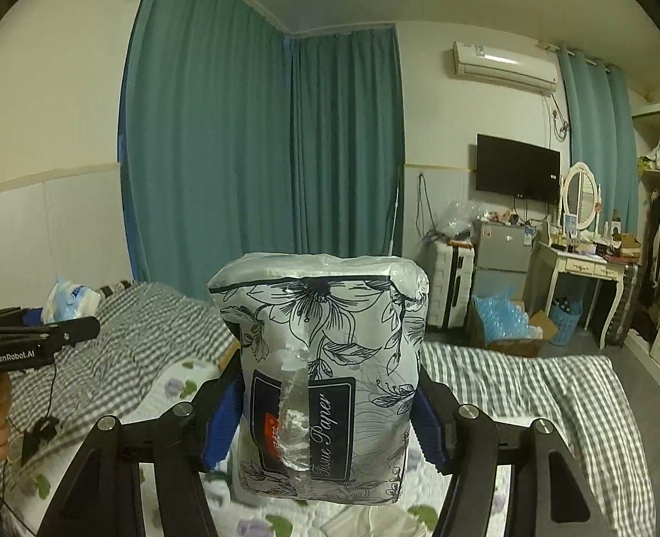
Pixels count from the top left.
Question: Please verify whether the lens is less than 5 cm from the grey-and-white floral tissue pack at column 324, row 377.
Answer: no

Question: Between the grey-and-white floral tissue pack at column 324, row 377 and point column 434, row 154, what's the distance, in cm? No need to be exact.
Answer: Looks like 215 cm.

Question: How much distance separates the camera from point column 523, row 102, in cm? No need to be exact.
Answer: Somewhere near 148 cm.

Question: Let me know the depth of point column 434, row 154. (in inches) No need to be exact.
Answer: Depth: 74 in.

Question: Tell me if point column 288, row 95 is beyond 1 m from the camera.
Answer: yes

